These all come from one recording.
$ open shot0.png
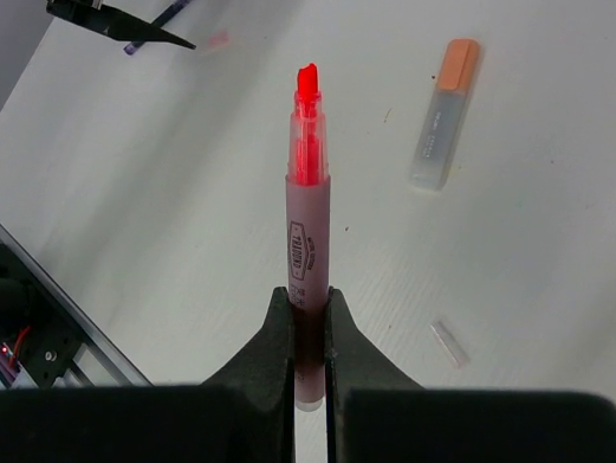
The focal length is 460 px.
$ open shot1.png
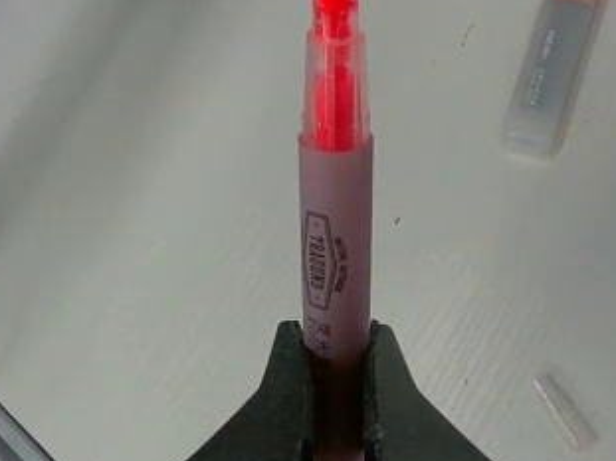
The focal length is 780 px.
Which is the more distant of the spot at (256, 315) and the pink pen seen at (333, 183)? The farther one is the spot at (256, 315).
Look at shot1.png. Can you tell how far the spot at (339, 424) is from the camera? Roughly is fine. It's 13 centimeters away.
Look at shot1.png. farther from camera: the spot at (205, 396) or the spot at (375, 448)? The spot at (205, 396) is deeper.
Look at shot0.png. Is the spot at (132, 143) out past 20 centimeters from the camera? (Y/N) Y
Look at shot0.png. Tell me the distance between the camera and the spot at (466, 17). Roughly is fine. Roughly 36 centimeters.
